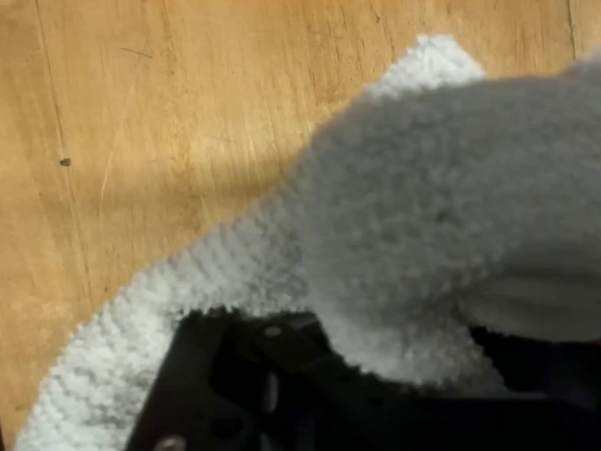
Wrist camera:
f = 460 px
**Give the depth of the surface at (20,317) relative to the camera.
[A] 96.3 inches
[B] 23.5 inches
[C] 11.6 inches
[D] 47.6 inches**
[C]

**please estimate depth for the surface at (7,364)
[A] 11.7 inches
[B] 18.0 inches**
[A]

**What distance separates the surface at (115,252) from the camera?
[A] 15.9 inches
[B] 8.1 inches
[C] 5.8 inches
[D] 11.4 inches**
[D]

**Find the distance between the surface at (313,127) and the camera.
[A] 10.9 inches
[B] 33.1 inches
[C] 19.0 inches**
[A]

